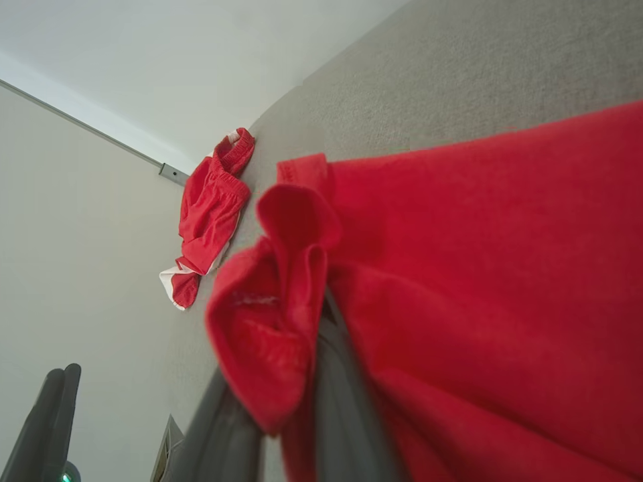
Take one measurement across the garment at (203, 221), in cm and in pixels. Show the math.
True size ≈ 25.3 cm
Edges: (171, 300), (242, 128)
Size in pixels = √((242 - 171)² + (300 - 128)²) = 186 px
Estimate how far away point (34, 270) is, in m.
0.834
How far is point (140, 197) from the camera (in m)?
1.014
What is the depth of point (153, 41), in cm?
64.7
